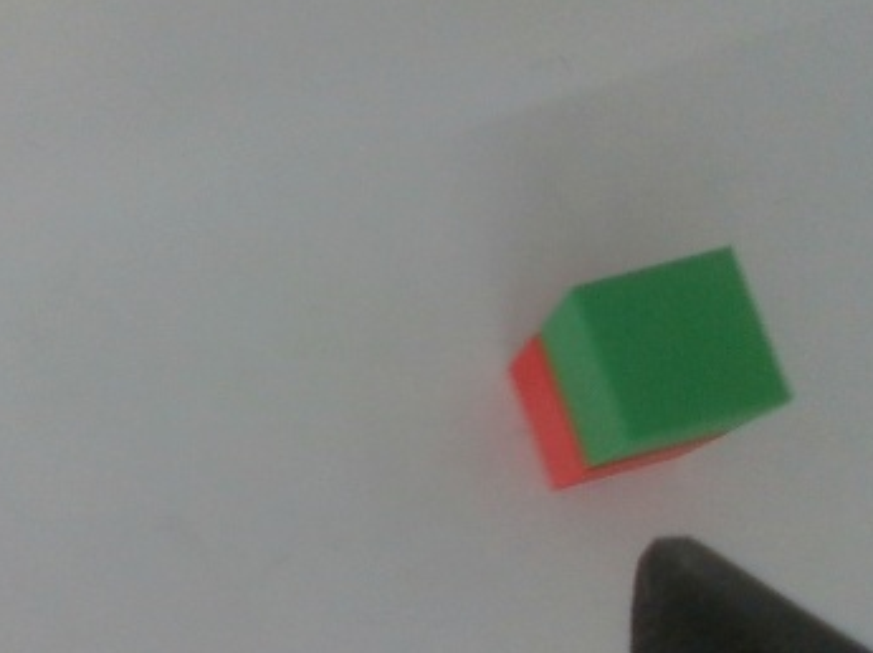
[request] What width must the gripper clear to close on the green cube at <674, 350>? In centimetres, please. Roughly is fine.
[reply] 6 cm
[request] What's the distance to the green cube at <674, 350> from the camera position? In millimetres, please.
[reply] 313 mm
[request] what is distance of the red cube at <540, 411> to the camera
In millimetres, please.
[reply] 396 mm
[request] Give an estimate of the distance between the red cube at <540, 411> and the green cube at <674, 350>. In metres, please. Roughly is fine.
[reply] 0.09 m
